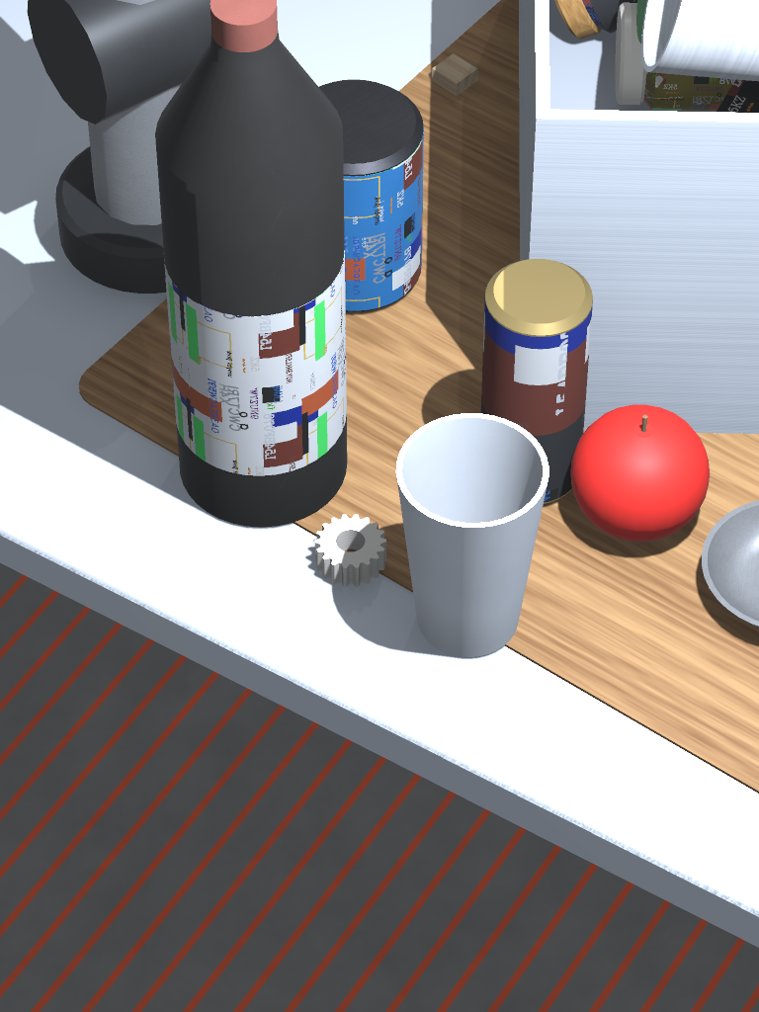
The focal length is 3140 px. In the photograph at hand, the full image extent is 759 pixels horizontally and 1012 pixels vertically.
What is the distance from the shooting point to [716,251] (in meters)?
1.561

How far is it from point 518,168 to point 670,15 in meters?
0.169

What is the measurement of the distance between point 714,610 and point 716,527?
1.70 inches

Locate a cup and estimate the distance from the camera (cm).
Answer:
(470,557), 149.2 cm

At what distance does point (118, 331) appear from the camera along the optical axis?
171.4cm

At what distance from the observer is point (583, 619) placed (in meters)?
1.579

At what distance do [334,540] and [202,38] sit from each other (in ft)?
0.887

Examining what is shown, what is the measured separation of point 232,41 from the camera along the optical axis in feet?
4.629

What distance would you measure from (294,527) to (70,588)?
11.9 cm

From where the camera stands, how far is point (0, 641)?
274.8cm

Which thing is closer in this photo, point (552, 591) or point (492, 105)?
point (552, 591)

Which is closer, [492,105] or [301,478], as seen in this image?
[301,478]

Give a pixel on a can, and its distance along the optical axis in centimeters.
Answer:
(539, 358), 154.0 centimeters

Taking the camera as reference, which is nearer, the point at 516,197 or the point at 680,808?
the point at 680,808

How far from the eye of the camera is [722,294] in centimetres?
158.3

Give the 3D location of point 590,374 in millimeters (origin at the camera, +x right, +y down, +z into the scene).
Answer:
(109, -68, 1630)

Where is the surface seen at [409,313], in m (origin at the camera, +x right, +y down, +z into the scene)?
(0.016, -0.105, 1.720)

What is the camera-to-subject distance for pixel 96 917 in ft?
8.400

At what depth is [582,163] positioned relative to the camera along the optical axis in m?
1.518
